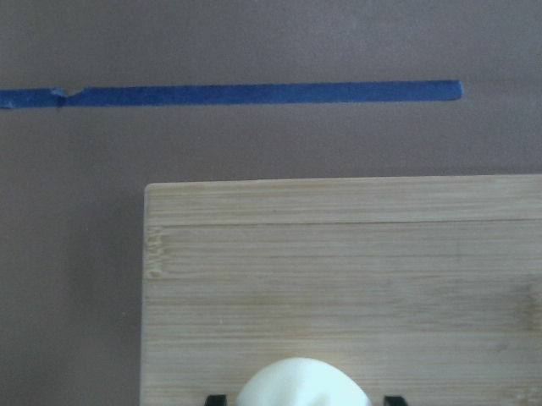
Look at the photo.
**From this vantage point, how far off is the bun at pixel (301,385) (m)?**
Approximately 0.138 m

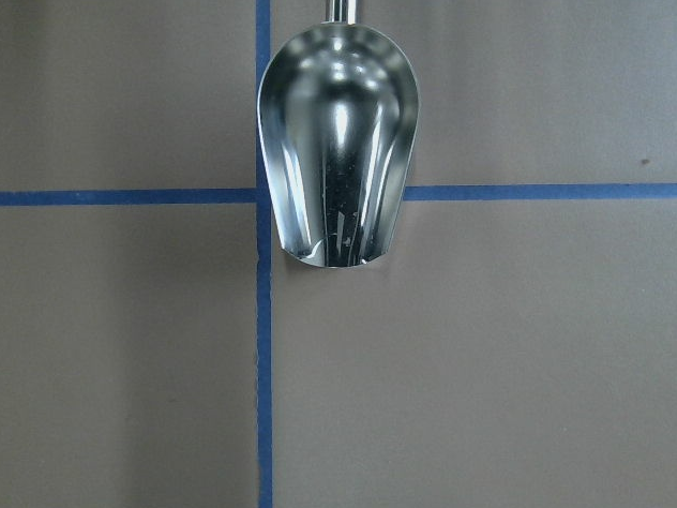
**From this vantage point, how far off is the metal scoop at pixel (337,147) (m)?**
Approximately 0.304 m

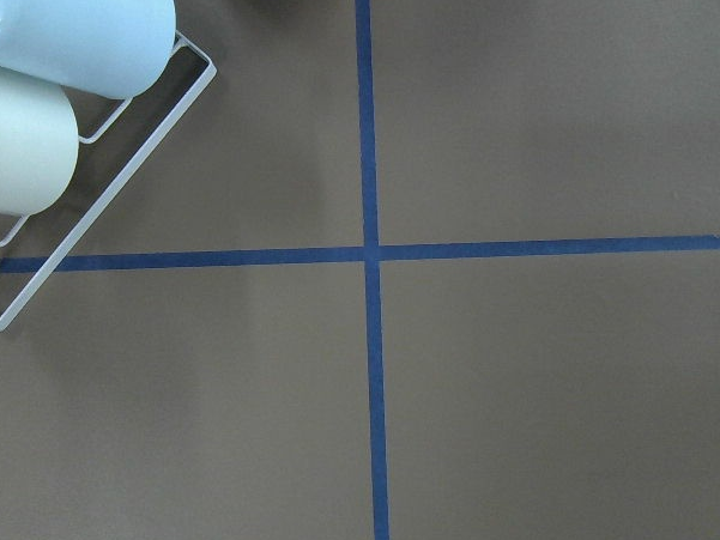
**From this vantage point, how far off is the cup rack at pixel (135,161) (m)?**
Approximately 0.356 m

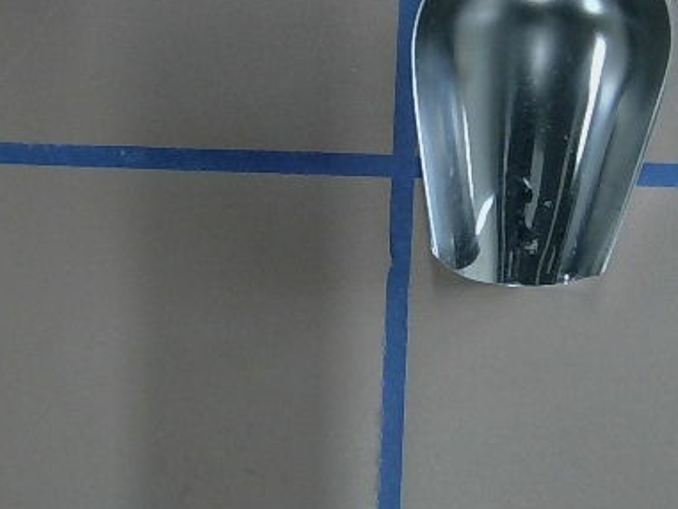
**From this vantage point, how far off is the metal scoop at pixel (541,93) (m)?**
Approximately 0.314 m

